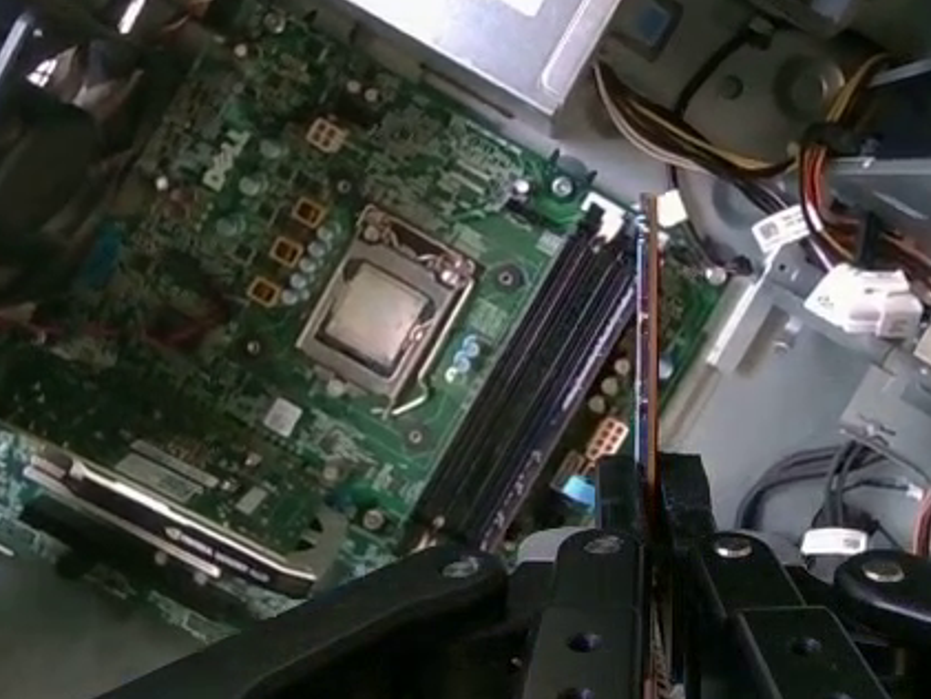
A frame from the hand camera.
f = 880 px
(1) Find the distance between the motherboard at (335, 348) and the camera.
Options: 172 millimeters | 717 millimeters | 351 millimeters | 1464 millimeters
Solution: 351 millimeters
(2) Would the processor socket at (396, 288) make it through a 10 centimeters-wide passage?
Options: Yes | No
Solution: Yes
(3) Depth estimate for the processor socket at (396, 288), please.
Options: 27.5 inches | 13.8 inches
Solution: 13.8 inches
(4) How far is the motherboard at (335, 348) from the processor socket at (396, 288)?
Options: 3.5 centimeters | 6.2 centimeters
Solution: 3.5 centimeters
